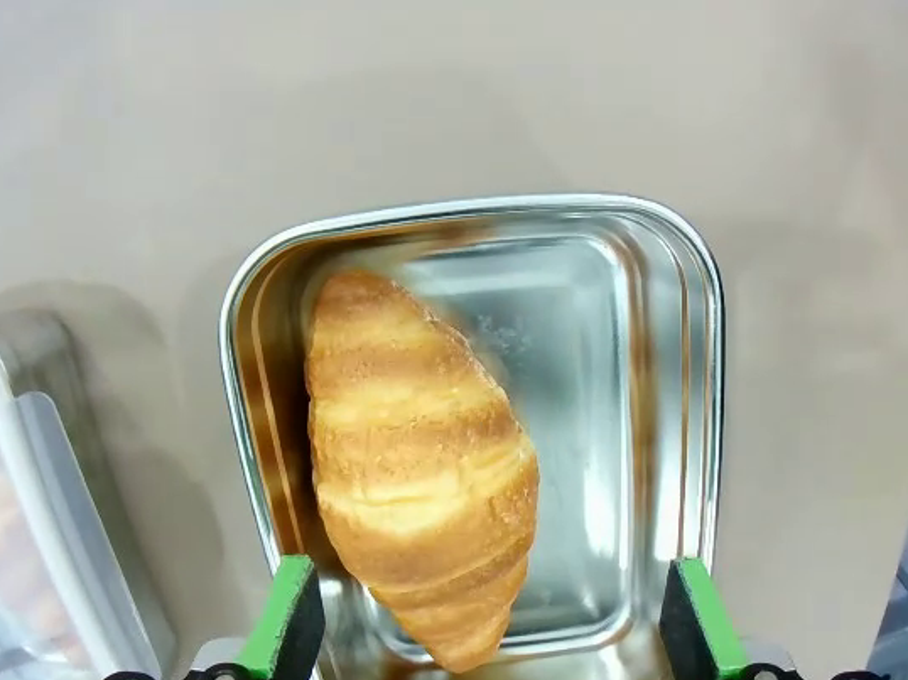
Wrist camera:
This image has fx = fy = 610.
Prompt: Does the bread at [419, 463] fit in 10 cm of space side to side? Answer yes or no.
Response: Yes

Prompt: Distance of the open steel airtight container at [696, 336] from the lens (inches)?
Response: It's 6 in away.

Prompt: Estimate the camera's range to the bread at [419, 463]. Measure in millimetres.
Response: 164 mm.

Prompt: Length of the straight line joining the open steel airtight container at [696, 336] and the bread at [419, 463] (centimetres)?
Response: Looks like 8 cm.

